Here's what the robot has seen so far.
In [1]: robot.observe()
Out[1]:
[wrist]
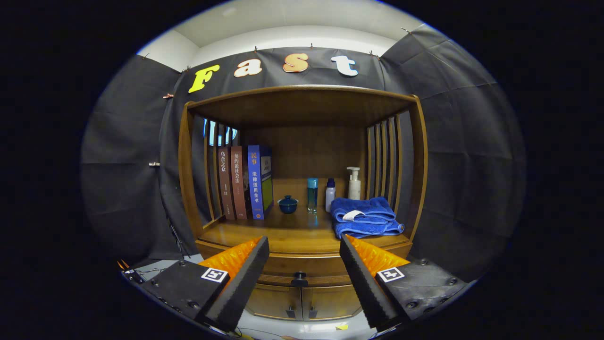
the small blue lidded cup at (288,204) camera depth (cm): 50.1
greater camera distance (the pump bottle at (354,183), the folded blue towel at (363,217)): pump bottle
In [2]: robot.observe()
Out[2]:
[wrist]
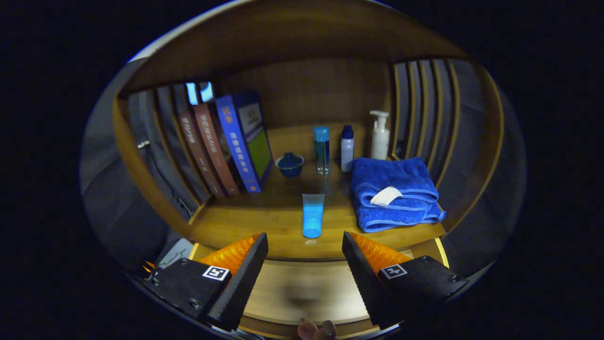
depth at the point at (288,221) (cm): 28.7
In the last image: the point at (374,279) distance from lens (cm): 6.3
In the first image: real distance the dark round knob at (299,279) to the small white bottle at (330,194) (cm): 33.6
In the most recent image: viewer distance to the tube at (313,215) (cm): 27.7
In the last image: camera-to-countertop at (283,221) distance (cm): 28.7
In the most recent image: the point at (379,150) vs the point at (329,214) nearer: point at (329,214)
